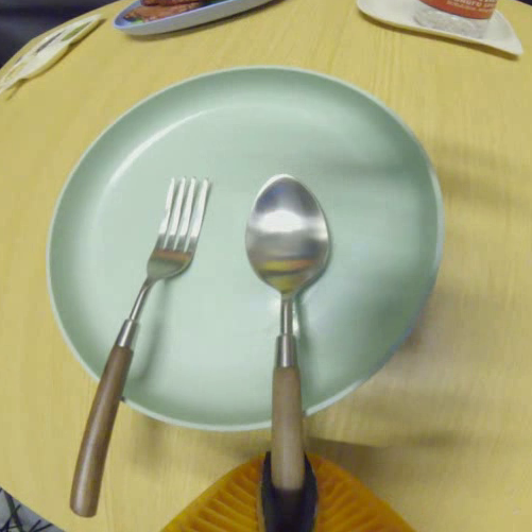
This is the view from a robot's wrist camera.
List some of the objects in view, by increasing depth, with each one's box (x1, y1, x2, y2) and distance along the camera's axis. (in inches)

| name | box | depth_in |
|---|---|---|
| light green plate | [48, 67, 443, 430] | 6.0 |
| metal fork | [70, 178, 210, 517] | 6.3 |

